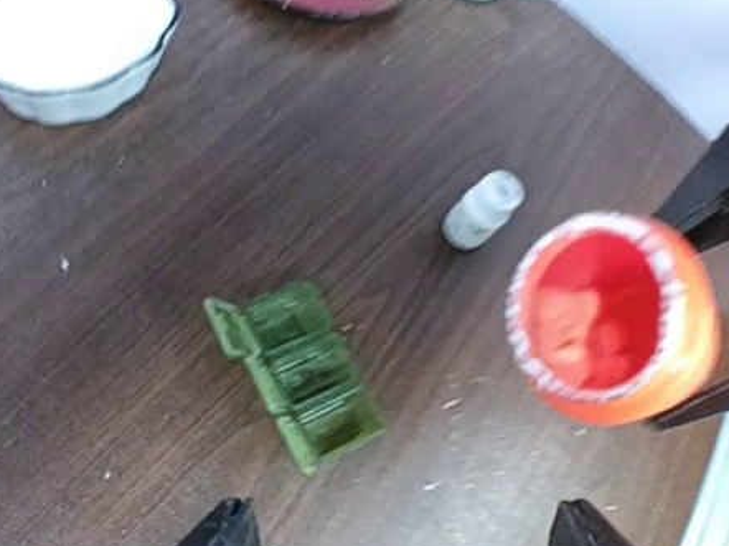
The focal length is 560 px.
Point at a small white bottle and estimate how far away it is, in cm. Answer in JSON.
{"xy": [490, 202], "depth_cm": 31.6}
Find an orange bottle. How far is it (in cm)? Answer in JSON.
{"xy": [611, 304], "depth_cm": 12.1}
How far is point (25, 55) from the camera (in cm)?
28.6
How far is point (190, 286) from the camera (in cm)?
28.3
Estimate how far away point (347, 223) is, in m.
0.334
